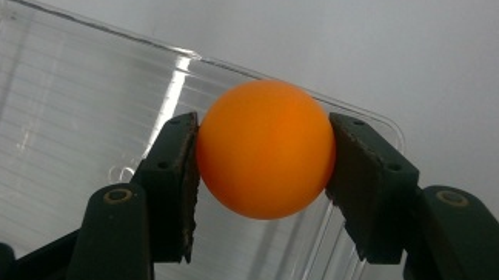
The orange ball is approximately 0.034 meters in width.
